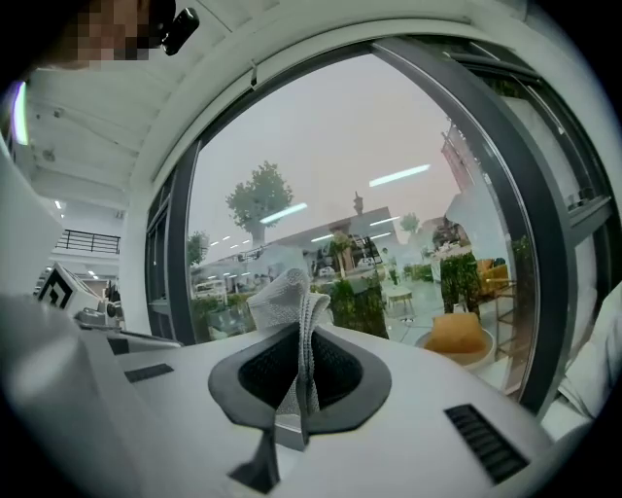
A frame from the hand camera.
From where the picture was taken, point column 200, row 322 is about 793 mm away.
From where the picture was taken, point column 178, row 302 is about 693 mm away.
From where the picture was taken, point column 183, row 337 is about 651 mm away.
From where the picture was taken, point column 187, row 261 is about 813 mm away.
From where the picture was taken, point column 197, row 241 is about 863 mm away.
